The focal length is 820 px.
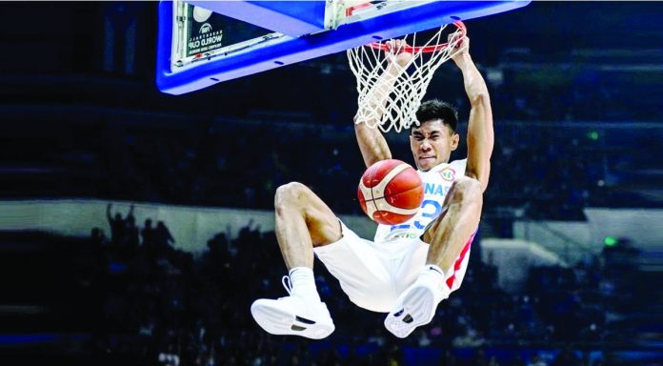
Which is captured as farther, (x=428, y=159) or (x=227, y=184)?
(x=227, y=184)

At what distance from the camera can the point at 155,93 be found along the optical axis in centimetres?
1132

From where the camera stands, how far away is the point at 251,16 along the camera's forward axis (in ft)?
13.8

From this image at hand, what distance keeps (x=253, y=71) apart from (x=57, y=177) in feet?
20.8

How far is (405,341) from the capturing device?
1048 centimetres

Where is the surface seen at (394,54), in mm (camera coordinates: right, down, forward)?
(407, -823, 5297)

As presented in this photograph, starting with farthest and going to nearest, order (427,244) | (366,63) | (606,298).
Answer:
(606,298) > (366,63) > (427,244)

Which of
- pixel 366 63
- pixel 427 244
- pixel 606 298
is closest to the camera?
pixel 427 244

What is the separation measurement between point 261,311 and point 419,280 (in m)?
0.79

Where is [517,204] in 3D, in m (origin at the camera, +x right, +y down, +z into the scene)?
(2.55, 0.29, 11.29)

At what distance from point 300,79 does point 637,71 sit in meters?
4.82

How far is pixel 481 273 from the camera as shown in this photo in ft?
36.3

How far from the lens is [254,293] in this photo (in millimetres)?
10789

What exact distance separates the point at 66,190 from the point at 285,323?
7.04 m

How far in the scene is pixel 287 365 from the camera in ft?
33.3

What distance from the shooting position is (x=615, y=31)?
39.0ft

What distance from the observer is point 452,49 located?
5172 millimetres

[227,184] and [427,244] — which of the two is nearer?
[427,244]

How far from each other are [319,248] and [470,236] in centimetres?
85

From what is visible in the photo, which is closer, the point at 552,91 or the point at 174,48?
the point at 174,48

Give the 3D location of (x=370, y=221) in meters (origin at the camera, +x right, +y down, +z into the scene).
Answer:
(0.54, 0.54, 11.51)

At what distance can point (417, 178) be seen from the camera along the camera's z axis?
4.59 meters

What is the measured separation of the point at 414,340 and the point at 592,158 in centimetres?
374
